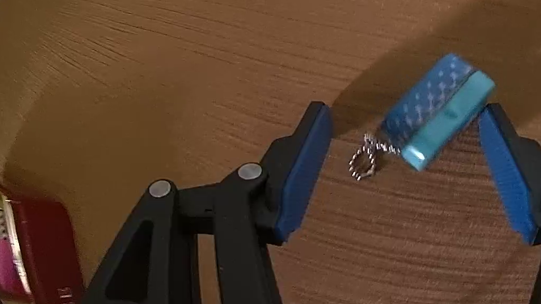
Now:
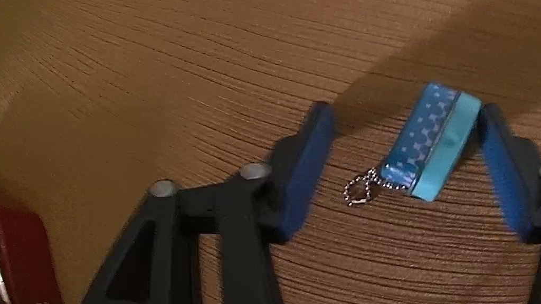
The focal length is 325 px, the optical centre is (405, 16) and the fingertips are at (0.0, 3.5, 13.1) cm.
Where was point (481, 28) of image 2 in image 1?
out of view
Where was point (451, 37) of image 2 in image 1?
[460, 8]
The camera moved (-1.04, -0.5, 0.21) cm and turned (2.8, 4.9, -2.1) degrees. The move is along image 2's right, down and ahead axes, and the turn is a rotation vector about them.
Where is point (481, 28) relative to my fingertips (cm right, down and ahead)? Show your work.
Match in image 1: out of view, so can't triangulate
Depth ≈ 16.8 cm
Right of the camera = (x − centre x) × depth ÷ focal length = (481 − 405) × 16.8 ÷ 325 = 3.9 cm
Down from the camera = (y − centre y) × depth ÷ focal length = (28 − 16) × 16.8 ÷ 325 = 0.6 cm
From the fingertips = (right, down, depth) − fingertips = (3.9, 0.6, 16.8) − (0.0, 3.5, 13.1) = (3.9, -2.9, 3.7) cm
Between the fingers? no
